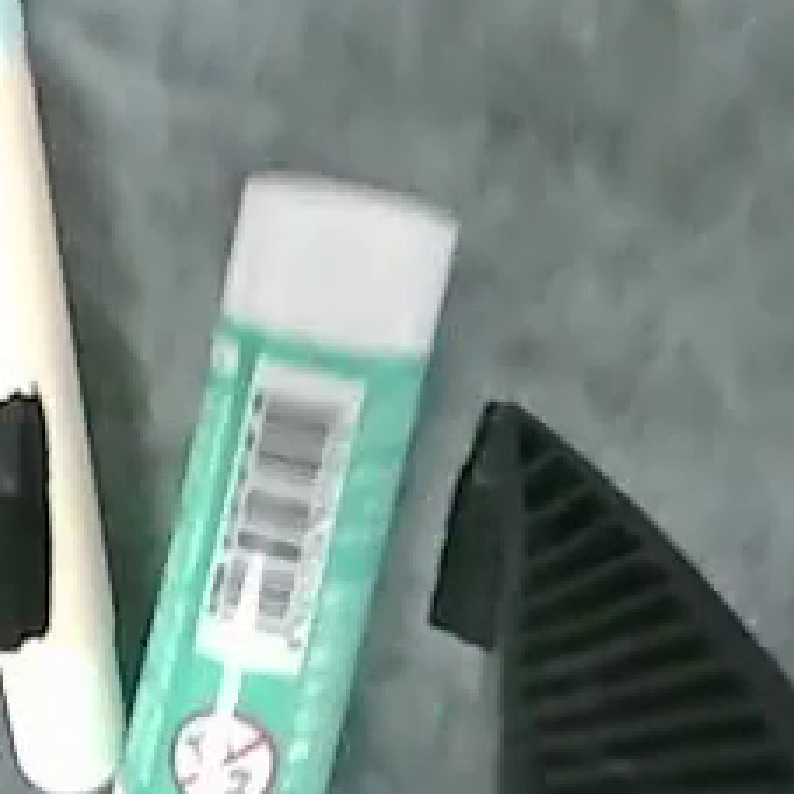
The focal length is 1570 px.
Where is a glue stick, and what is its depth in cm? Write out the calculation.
Position in the image: (337, 278)
Opposite edges: (160, 593), (358, 638)
Span in the image = √((358 − 160)² + (638 − 593)²) = 203 px
True span ≈ 1.9 cm
Depth = focal length × true span / span in the image = 1570 × 1.9 / 203 = 14.7 cm
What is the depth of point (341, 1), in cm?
15.1
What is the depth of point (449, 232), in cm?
14.6
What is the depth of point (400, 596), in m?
0.16
